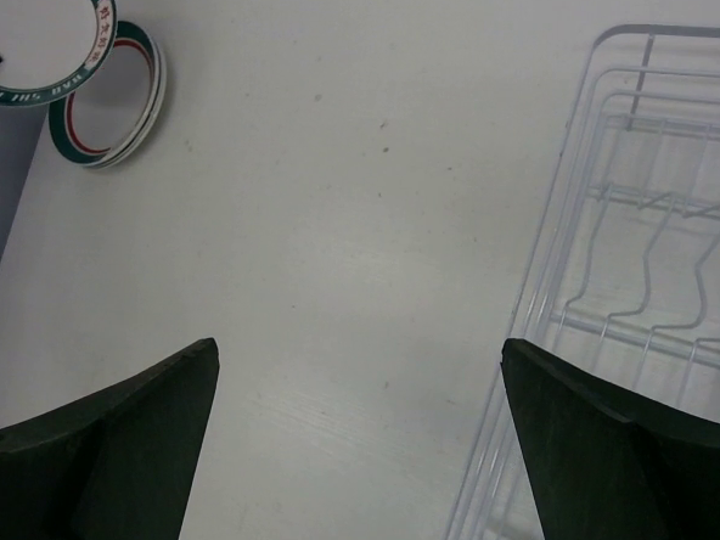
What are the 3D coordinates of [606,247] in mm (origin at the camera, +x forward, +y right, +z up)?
(389, 202, 18)

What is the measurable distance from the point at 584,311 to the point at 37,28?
62.2 cm

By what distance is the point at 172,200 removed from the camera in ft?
1.93

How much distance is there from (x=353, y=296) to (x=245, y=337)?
5.24 inches

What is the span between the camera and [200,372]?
5.23 inches

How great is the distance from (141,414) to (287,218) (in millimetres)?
428

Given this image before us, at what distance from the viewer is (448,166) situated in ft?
1.49

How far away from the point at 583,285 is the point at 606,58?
7.85 inches

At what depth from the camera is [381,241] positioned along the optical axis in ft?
1.54

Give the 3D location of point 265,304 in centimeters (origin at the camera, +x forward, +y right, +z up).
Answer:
(51.0, -10.0, -3.7)

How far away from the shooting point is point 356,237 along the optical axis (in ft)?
1.58

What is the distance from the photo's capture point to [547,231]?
1.343ft

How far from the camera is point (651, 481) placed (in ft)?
0.24

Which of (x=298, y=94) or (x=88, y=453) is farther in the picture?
(x=298, y=94)

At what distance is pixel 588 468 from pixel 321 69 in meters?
0.52

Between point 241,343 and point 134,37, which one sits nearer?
point 241,343

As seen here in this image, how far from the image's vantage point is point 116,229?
61.9cm

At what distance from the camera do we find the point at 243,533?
18.82 inches

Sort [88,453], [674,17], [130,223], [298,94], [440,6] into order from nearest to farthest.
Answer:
1. [88,453]
2. [674,17]
3. [440,6]
4. [298,94]
5. [130,223]

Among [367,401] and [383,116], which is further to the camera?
[383,116]

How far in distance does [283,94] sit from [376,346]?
304 mm

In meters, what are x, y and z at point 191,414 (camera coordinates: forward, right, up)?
(0.126, -0.045, -0.038)

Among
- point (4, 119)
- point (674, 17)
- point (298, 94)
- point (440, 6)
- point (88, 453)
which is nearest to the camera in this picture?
point (88, 453)
